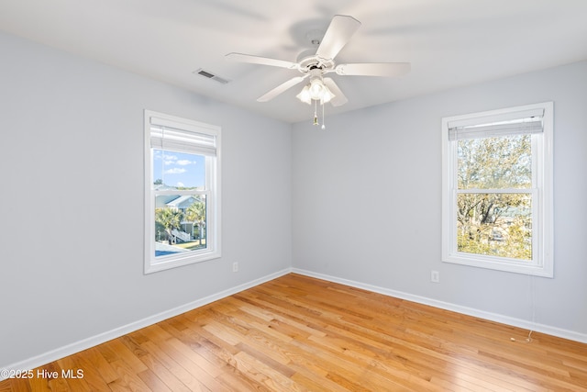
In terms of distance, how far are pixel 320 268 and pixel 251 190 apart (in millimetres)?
1593

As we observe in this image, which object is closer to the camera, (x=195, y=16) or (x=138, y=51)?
(x=195, y=16)

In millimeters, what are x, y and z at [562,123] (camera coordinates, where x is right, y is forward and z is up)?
(2446, 2473, 658)

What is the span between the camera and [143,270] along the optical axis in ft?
8.87

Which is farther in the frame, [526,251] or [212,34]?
[526,251]

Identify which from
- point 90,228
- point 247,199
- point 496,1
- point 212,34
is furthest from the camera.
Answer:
point 247,199

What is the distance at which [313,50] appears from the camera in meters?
2.00

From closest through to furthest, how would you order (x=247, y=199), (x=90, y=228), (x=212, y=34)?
(x=212, y=34)
(x=90, y=228)
(x=247, y=199)

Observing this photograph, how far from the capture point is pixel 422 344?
2355mm

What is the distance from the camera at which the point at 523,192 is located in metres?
2.70

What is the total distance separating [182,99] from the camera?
301 cm

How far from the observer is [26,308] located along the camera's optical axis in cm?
204

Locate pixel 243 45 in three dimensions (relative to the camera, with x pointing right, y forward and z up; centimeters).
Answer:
(-39, 214, 118)

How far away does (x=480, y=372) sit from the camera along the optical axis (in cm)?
200

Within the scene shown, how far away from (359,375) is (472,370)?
857mm

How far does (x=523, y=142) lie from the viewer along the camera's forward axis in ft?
8.96

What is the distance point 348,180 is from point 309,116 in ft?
3.72

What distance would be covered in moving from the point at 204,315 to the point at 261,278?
1.18 metres

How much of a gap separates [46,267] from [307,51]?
8.47 feet

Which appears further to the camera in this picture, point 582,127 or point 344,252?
point 344,252

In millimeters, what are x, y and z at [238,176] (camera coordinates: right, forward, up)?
(-747, 3662, 259)

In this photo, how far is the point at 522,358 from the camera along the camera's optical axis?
2158 mm

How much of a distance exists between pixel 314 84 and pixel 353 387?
2.16 metres
